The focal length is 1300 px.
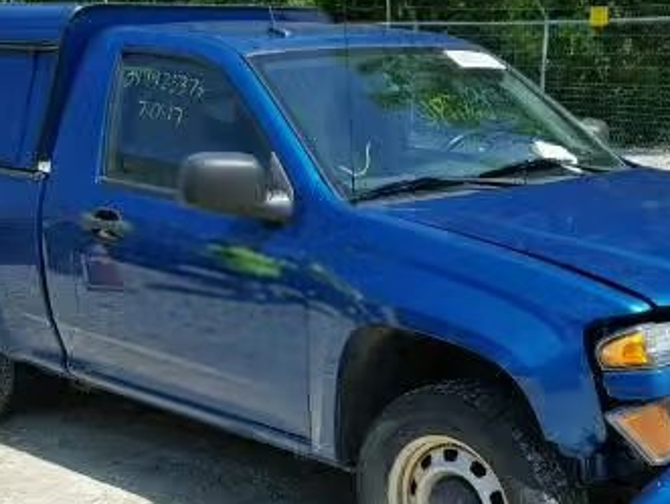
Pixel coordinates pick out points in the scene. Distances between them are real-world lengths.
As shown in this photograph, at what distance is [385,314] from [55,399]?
3.28m

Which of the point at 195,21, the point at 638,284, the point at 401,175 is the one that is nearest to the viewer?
the point at 638,284

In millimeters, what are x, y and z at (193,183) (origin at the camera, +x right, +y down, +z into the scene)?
(-466, -226, 4308)

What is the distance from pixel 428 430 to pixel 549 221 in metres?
0.76

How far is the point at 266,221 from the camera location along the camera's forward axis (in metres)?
4.44

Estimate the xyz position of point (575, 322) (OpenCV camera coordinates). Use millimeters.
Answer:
(661, 194, 3534)

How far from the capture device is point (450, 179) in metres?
4.54

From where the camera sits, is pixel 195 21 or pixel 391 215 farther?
pixel 195 21

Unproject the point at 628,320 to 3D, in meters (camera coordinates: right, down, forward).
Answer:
(0.80, 0.19, 3.49)

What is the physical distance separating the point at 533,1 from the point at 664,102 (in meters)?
3.48

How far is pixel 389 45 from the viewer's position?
17.2 feet

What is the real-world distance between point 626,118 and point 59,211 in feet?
47.9

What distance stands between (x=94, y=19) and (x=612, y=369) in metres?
3.01

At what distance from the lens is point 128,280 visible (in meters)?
4.99

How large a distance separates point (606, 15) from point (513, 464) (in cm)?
1525

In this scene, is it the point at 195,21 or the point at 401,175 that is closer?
the point at 401,175

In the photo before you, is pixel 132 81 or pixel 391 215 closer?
pixel 391 215

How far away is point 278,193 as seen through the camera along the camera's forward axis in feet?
14.5

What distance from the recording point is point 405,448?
403 centimetres

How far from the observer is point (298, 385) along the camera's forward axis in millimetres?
4404

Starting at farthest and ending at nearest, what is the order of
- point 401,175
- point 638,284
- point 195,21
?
point 195,21, point 401,175, point 638,284

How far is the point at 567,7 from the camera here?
807 inches

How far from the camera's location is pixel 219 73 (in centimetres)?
482
